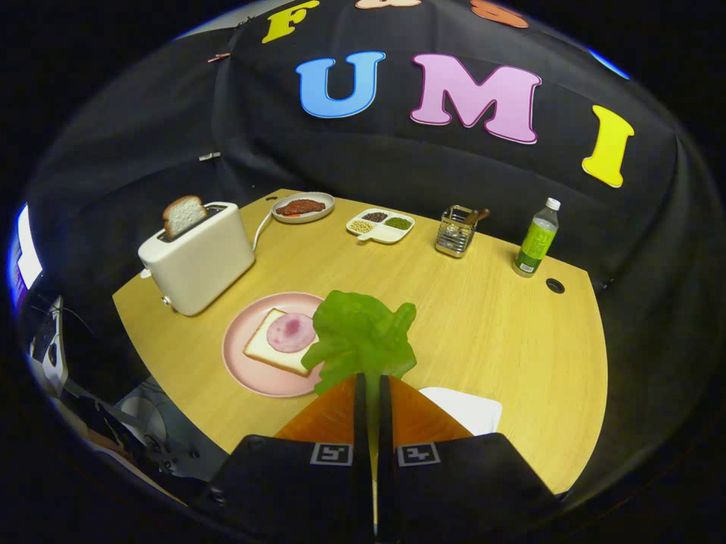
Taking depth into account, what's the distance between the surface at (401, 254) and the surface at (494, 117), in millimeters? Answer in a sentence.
In the real scene, the surface at (401, 254) and the surface at (494, 117) are separated by 502 millimeters, point to point.
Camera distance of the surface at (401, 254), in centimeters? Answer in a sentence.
The depth of the surface at (401, 254) is 55.1 centimeters.
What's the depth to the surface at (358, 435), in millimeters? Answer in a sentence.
The distance from the camera to the surface at (358, 435) is 76 millimeters.
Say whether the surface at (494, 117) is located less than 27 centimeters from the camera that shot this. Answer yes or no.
No.
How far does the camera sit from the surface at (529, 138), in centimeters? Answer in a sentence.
The z-distance from the camera to the surface at (529, 138) is 44.6 centimeters.
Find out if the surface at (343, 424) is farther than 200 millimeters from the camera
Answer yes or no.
No.
